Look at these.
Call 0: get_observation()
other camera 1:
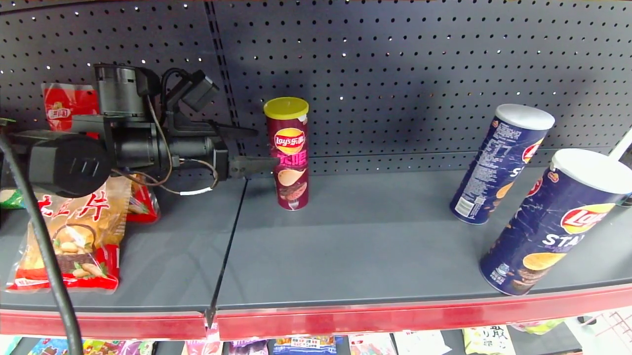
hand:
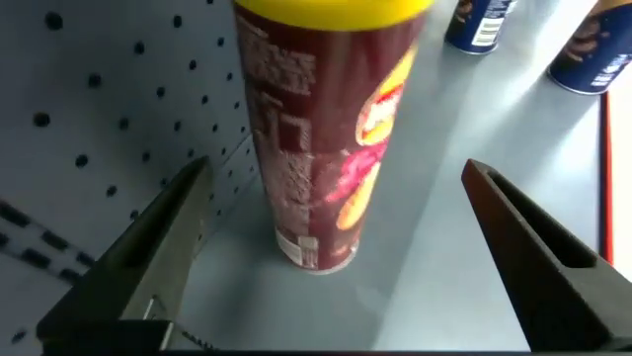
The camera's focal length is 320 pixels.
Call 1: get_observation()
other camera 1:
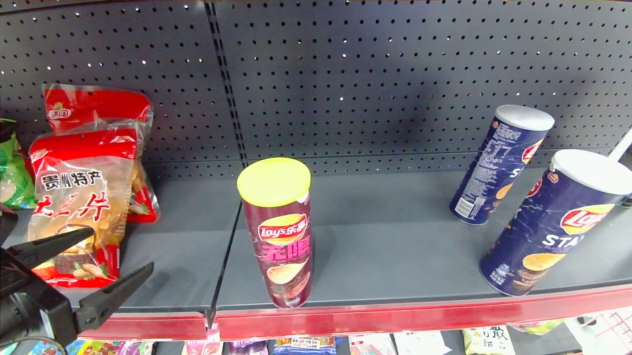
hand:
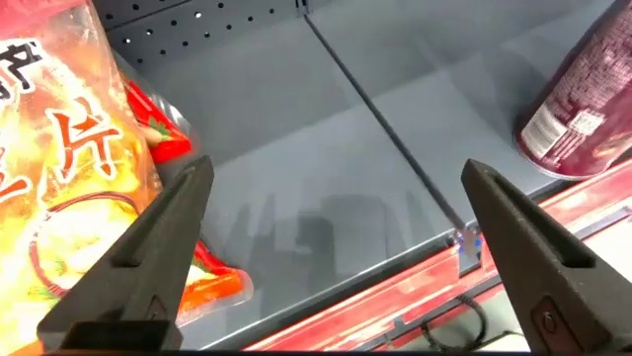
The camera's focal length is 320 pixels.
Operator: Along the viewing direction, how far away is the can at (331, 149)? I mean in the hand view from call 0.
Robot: 13.3 cm.
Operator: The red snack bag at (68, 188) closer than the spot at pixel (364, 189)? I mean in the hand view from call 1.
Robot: Yes.
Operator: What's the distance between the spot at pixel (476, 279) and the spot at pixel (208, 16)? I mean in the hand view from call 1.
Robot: 34.3 cm.
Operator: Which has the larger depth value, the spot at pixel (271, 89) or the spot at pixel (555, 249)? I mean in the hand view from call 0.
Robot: The spot at pixel (271, 89).
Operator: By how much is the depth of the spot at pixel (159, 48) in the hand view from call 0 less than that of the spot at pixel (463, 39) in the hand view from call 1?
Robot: 16.0 cm.
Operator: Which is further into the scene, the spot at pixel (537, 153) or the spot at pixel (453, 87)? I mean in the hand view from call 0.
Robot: The spot at pixel (453, 87).
